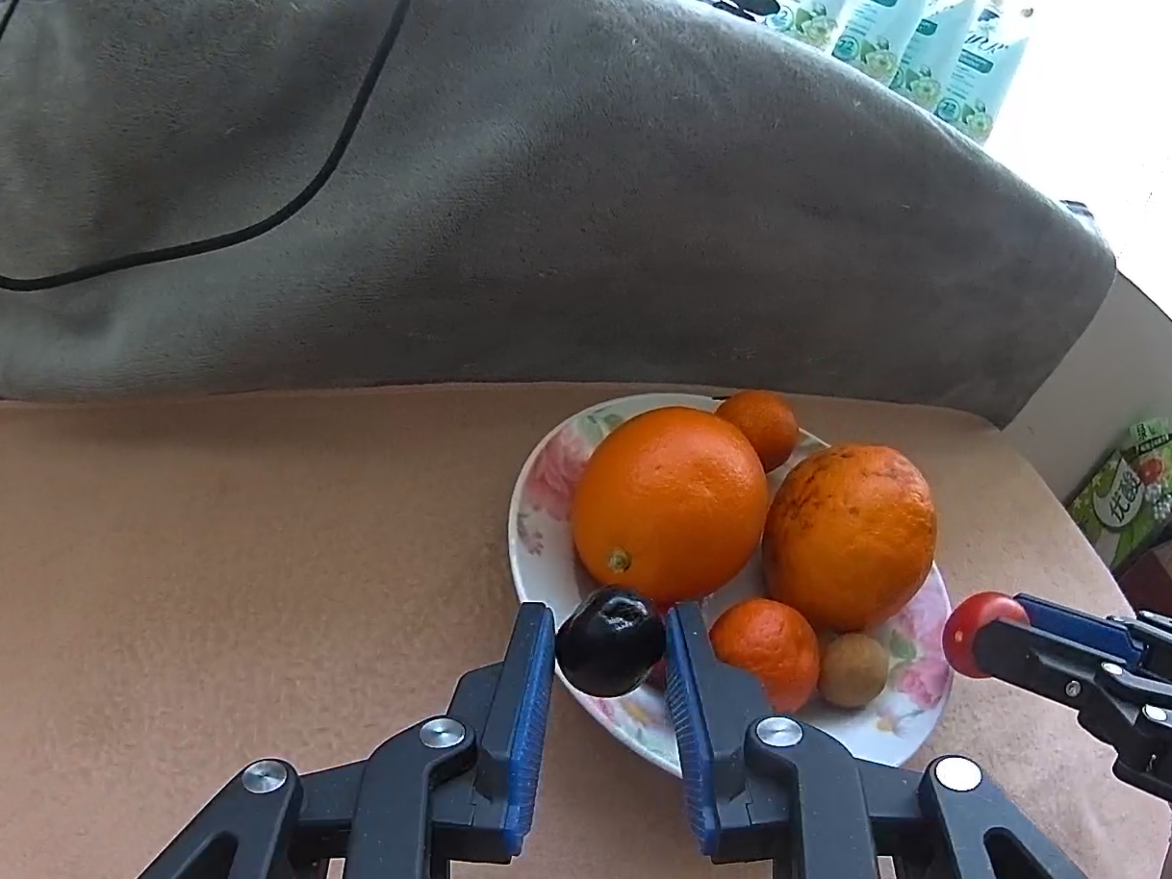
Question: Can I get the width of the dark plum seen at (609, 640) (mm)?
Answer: 24

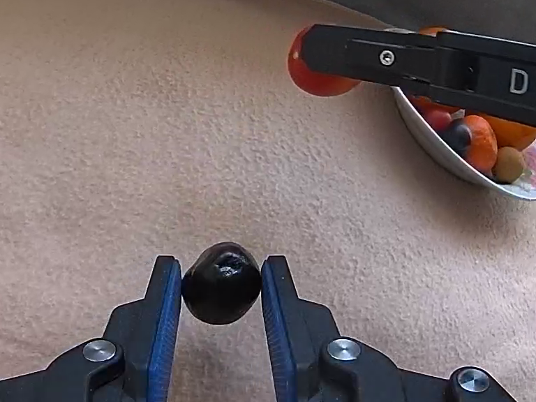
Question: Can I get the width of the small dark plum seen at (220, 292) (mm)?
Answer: 20

